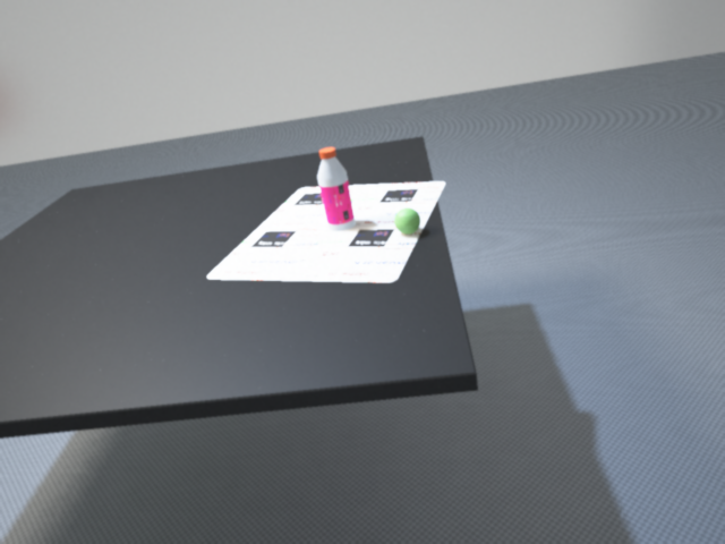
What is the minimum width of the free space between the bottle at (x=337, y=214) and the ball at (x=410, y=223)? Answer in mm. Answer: 102 mm.
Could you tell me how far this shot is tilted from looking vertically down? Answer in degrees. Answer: 62°.
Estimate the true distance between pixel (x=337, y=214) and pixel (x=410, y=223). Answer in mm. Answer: 159 mm.
